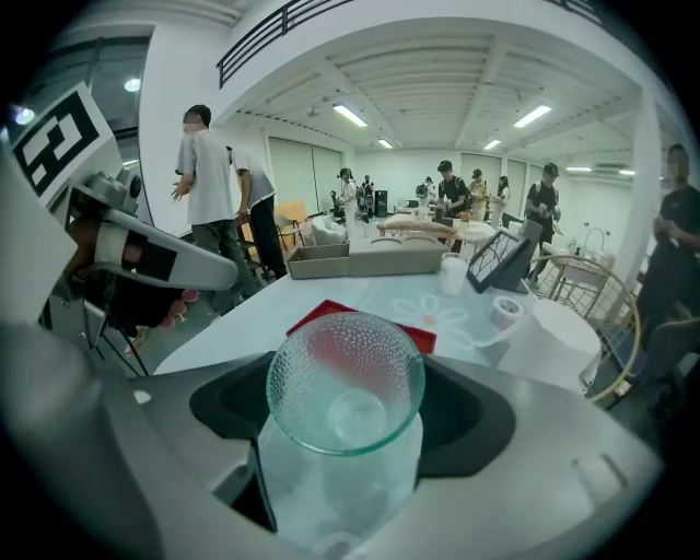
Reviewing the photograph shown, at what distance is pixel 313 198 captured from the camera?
4460 millimetres

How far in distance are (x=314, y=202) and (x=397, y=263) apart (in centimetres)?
480.4

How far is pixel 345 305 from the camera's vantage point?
1.013ft

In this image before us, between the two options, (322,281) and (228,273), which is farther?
(322,281)

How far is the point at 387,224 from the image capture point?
800 mm

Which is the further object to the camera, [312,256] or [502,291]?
[312,256]

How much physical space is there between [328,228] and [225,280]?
3.570m

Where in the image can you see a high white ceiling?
(438, 76)

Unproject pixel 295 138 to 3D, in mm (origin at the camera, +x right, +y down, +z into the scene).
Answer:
(-1263, -3342, 3207)

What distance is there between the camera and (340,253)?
47.5 cm

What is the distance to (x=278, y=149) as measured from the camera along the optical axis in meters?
3.073

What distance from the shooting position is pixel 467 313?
257 mm

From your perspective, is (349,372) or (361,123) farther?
(361,123)

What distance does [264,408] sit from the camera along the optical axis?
0.201 feet

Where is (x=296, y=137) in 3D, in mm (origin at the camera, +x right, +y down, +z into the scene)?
(-1244, -3389, 3219)

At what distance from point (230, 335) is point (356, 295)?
0.247m

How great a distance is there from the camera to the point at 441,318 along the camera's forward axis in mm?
255

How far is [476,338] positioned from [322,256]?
416 mm
